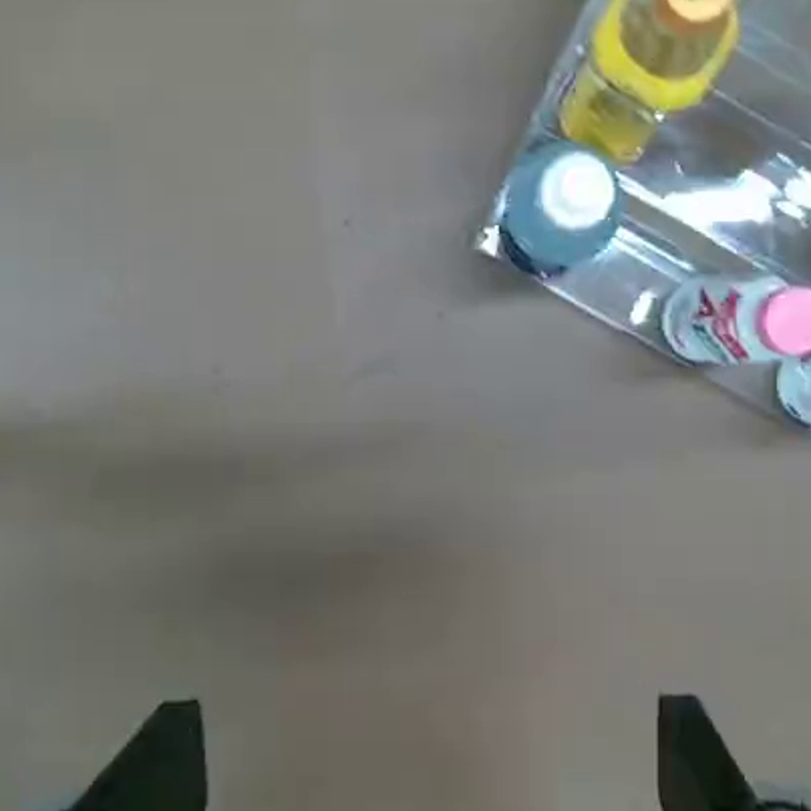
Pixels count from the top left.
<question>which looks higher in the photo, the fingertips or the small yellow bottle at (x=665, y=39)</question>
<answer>The small yellow bottle at (x=665, y=39)</answer>
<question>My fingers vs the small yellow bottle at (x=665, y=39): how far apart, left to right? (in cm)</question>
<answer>Right 8.7 centimeters</answer>
